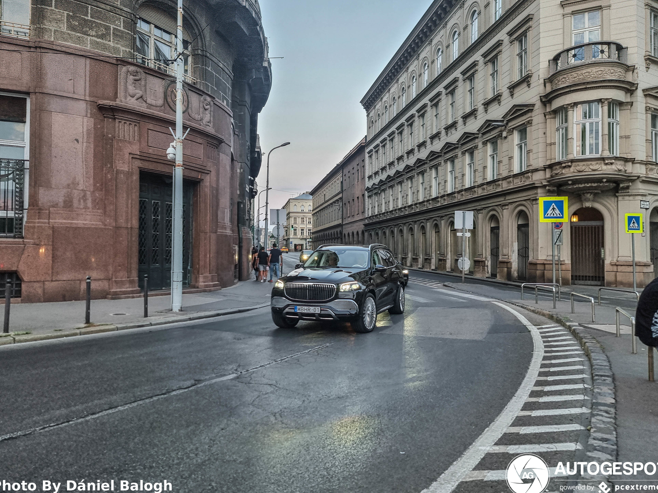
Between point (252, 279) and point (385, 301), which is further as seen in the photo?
point (252, 279)

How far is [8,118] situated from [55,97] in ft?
4.73

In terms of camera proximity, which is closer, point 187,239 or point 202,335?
point 202,335

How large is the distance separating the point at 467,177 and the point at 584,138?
10.1m

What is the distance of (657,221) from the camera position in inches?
895

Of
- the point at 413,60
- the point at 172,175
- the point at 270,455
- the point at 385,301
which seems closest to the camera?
the point at 270,455

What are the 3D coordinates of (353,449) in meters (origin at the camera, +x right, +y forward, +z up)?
(0.20, 3.61, -1.63)

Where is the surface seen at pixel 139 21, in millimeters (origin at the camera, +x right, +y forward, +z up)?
(-6491, 15297, 7743)

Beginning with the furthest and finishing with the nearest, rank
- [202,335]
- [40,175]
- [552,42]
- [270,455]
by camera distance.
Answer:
[552,42], [40,175], [202,335], [270,455]

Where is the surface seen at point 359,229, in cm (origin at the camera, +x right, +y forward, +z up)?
(431, 6342, 240)

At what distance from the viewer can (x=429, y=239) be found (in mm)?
37628

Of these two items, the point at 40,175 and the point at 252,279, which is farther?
the point at 252,279

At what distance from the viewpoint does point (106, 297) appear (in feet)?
44.9

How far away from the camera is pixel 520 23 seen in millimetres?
24467

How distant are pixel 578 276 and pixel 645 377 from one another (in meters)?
19.7

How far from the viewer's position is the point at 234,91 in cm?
2594

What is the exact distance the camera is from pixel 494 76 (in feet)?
92.3

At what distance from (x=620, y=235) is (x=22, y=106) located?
80.4 ft

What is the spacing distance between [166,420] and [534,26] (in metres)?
26.3

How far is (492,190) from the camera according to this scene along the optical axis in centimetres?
2765

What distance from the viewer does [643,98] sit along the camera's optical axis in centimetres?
2156

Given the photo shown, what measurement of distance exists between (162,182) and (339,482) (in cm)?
1469

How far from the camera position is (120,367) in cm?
616
